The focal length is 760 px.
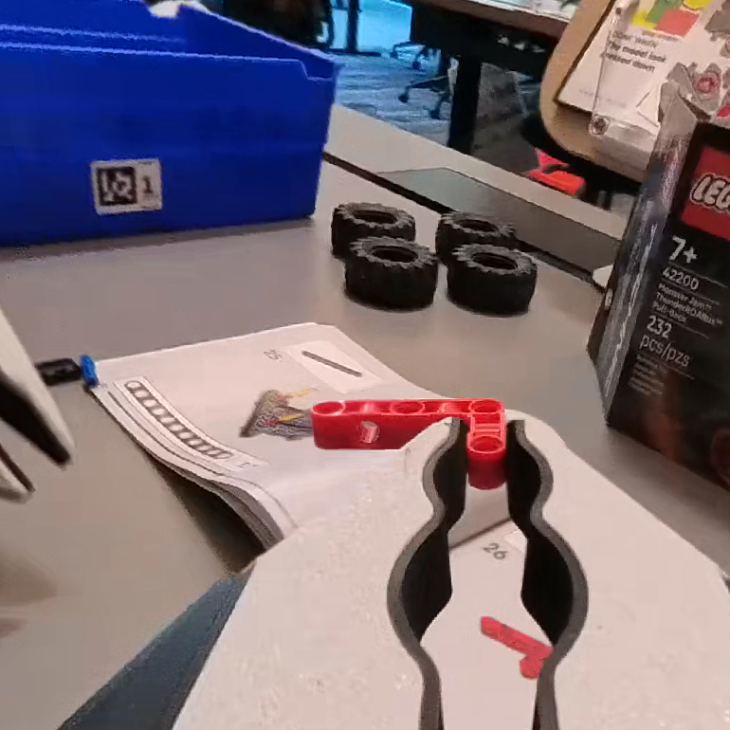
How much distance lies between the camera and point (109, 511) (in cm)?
28.1

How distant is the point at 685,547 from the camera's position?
0.091 m

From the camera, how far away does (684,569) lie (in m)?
0.087

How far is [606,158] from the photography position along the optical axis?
19.11 inches

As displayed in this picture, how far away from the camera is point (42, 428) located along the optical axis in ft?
0.764

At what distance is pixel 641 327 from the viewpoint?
0.340m

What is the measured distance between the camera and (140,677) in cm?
8.0

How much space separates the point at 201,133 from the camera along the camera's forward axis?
517 mm

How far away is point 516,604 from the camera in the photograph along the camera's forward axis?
0.244m
